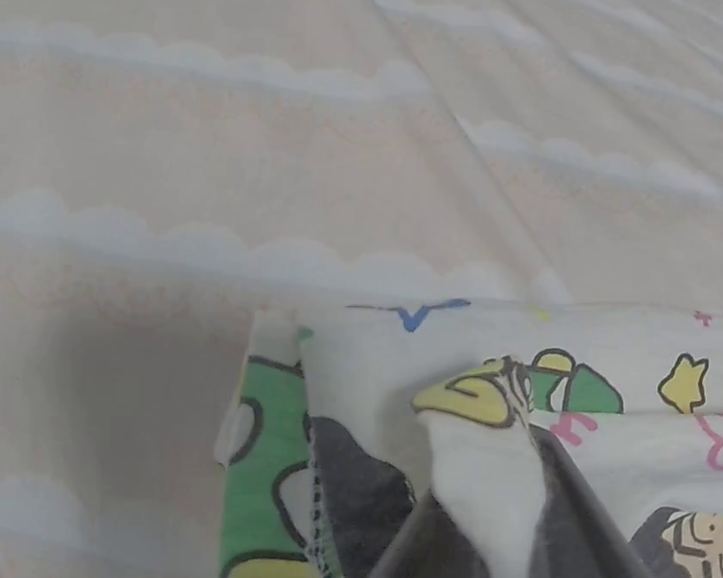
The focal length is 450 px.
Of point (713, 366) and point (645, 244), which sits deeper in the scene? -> point (645, 244)
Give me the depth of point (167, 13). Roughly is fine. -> 0.17m
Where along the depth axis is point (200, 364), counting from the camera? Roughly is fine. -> 0.12m
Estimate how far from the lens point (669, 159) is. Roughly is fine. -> 0.18m
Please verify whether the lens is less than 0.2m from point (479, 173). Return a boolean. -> true
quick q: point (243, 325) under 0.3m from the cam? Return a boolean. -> true
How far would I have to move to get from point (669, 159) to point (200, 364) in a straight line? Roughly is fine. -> 0.22m
